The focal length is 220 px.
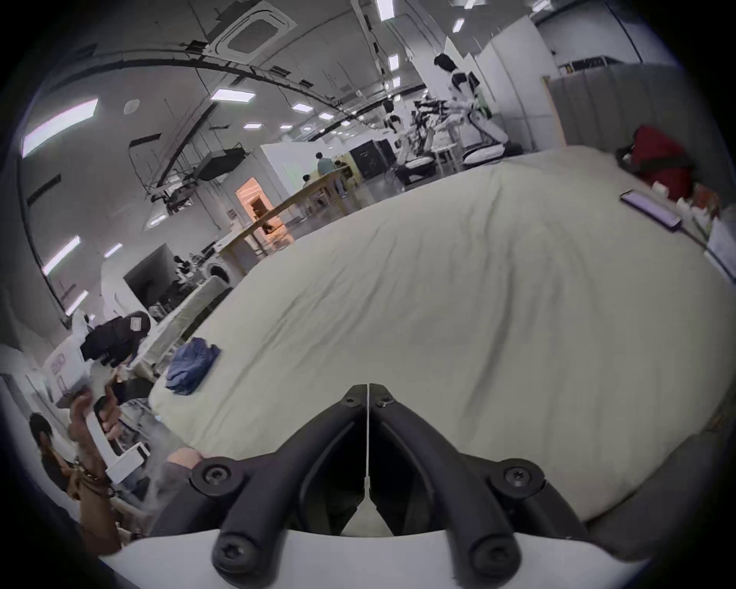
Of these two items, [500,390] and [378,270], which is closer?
[500,390]

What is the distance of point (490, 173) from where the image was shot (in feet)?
2.148

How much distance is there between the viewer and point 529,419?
0.122 meters

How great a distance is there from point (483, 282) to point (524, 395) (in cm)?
16.5

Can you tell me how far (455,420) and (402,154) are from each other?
3.937 m

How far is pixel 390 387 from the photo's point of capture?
21.3cm

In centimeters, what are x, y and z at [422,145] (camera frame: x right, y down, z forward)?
(118.3, -323.8, 392.0)

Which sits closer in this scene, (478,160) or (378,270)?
(378,270)

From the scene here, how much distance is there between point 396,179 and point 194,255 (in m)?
3.765

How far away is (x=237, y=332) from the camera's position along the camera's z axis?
0.552 m

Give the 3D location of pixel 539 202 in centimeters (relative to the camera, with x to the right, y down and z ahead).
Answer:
(37.0, -19.9, 34.8)

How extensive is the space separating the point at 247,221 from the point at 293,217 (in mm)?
1958

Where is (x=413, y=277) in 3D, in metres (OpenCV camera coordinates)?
(0.074, -0.028, 0.355)

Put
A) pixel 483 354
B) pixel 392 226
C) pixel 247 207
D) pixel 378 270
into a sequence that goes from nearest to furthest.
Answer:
pixel 483 354, pixel 378 270, pixel 392 226, pixel 247 207

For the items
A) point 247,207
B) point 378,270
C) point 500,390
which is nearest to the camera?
point 500,390

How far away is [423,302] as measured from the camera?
296 millimetres

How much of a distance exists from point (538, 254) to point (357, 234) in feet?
1.876

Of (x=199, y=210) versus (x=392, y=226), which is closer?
(x=392, y=226)

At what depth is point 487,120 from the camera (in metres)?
1.577

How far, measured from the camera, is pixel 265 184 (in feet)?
20.199

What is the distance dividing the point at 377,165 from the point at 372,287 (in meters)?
8.043

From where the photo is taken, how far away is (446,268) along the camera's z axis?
33.2 centimetres

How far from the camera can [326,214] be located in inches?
210.86
